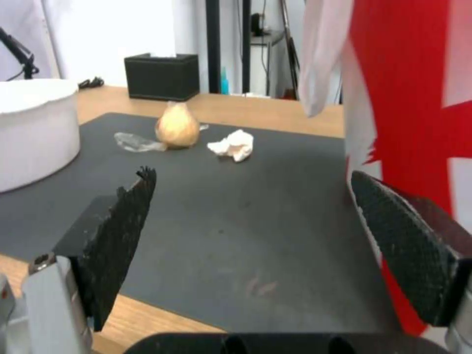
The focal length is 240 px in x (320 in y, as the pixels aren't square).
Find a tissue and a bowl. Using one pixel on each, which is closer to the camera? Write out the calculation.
Tissue: pixel (232, 145), depth ≈ 42.8 cm
Bowl: pixel (34, 127), depth ≈ 35.1 cm
Compare the depths: 35.1 < 42.8
Closer: bowl
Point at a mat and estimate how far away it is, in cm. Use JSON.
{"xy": [236, 207], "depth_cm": 34.1}
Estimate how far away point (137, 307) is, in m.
0.227
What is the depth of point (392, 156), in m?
0.176
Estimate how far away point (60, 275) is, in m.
0.066
